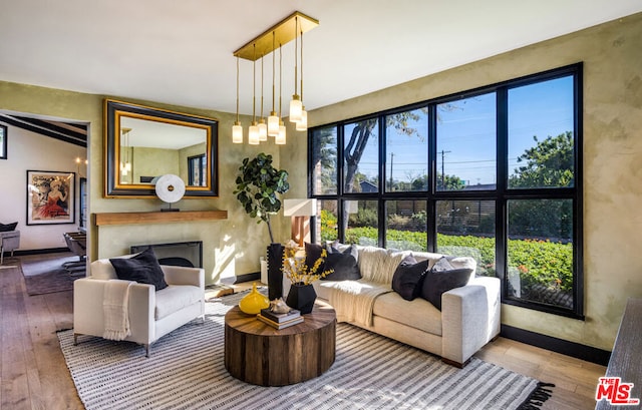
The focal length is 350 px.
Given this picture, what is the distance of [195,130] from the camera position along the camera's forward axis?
5.43 m

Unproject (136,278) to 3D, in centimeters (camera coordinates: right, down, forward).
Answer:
(-183, 73, 344)

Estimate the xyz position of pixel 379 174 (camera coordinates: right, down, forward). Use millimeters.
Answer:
(794, -407, 4672)

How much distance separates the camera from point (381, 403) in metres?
2.38

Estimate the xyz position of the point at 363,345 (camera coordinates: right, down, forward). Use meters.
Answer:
(0.41, 1.35, 3.32)

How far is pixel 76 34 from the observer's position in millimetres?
2938

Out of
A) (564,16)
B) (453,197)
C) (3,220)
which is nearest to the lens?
(564,16)

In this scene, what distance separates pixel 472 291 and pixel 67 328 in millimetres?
4183

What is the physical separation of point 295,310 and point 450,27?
2.68 meters

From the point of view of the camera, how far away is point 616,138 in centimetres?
283

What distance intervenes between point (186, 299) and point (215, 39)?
8.36ft

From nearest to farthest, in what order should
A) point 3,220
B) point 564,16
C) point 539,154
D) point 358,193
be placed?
point 564,16, point 539,154, point 358,193, point 3,220

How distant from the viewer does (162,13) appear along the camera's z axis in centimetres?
261

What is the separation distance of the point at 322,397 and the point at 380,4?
2857 mm

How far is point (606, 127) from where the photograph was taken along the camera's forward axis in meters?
2.87

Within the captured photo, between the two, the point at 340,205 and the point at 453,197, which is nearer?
the point at 453,197

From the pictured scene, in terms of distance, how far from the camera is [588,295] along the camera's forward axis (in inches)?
117

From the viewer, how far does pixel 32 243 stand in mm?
8547

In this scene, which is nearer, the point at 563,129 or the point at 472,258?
the point at 563,129

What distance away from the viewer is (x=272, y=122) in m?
2.86

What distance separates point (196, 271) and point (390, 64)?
3.12m

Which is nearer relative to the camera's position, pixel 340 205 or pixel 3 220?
pixel 340 205

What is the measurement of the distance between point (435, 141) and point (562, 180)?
1.37 m
